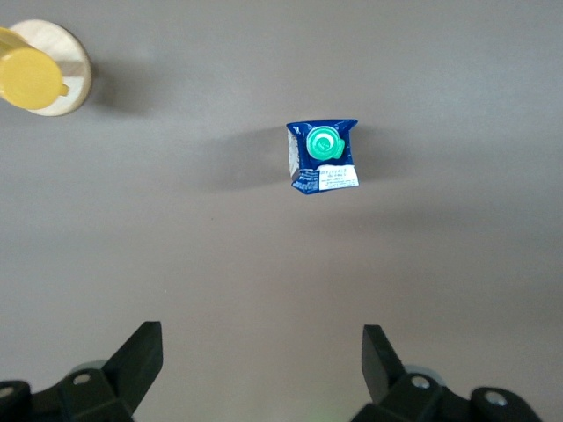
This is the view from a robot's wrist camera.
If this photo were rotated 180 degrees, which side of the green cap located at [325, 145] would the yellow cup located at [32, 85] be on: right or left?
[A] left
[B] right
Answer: B
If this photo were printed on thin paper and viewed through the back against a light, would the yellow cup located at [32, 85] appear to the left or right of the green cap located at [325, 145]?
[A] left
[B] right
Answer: B
